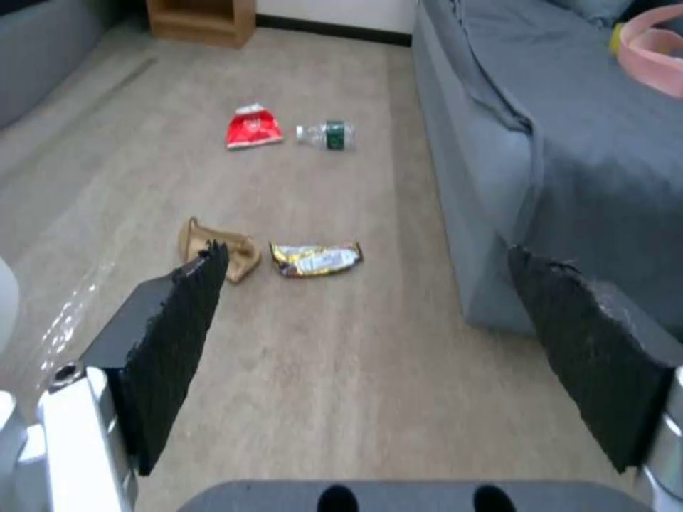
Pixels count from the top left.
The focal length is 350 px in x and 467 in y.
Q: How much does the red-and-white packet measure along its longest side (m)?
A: ~0.151 metres.
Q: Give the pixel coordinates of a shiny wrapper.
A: (315, 259)
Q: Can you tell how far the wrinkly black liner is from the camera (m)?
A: I don't see the wrinkly black liner anywhere in the frame.
